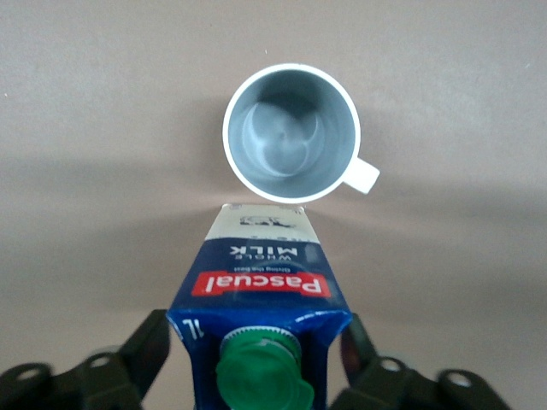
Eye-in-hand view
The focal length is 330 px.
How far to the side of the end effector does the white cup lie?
2.3 cm right
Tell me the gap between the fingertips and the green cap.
5.0 cm
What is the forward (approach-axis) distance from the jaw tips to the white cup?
12.9 cm
